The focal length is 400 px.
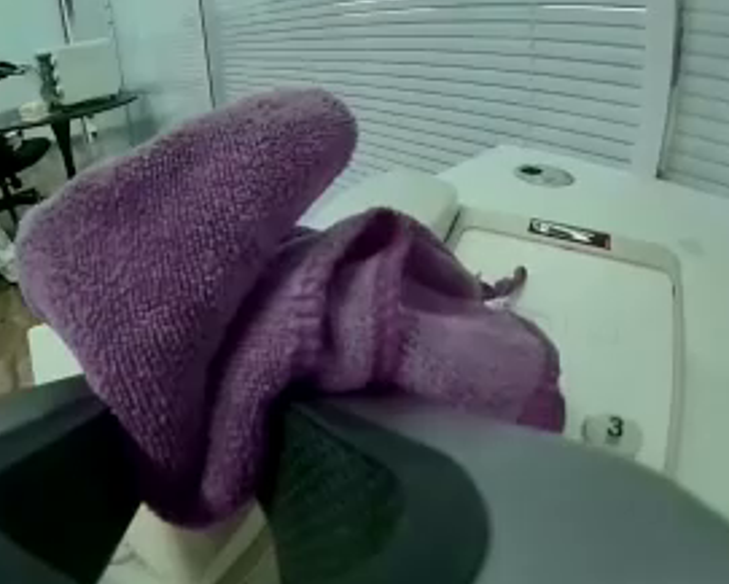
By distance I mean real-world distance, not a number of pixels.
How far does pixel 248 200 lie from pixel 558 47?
557 mm

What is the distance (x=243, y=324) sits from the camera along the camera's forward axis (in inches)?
3.45

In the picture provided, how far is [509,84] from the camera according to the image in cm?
54.2

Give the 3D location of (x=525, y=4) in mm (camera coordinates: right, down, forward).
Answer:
(240, -345, 467)

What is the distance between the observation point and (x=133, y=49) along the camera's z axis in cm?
143.7

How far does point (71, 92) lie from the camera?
1231mm

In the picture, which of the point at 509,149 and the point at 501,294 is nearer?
the point at 501,294

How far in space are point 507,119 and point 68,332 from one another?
24.37 inches

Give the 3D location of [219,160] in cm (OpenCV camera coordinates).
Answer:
(-3.0, -2.8, 8.0)

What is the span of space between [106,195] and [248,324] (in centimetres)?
4.2

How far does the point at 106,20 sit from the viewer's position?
157.1 cm

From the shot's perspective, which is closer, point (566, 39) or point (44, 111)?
point (566, 39)

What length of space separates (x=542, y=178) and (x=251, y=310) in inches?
18.34

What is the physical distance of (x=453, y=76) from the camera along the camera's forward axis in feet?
1.933

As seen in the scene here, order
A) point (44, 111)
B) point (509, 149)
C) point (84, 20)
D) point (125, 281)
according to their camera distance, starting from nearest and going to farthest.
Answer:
1. point (125, 281)
2. point (509, 149)
3. point (44, 111)
4. point (84, 20)

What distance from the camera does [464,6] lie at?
0.518 metres

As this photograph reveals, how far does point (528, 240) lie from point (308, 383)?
0.504 ft

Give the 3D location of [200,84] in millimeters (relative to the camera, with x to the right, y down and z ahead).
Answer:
(-499, -660, 1118)

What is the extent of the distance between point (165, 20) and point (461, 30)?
3.826 feet

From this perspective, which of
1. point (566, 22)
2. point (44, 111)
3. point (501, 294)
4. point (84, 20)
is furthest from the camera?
point (84, 20)

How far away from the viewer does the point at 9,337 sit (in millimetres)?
1129

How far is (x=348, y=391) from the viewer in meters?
0.095

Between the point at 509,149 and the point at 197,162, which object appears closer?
the point at 197,162
